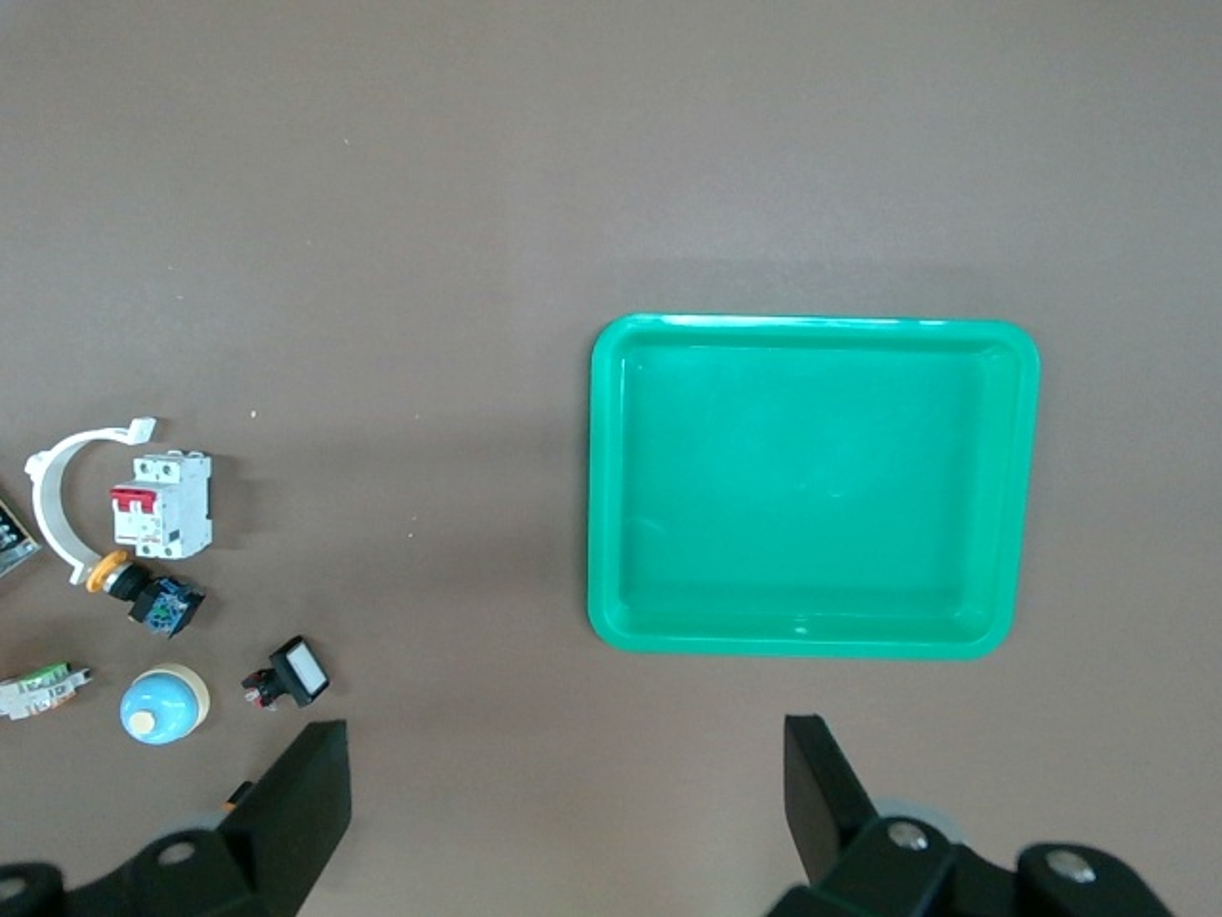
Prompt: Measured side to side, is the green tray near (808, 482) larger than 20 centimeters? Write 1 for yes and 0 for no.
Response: 1

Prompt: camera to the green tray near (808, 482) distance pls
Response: About 587 millimeters

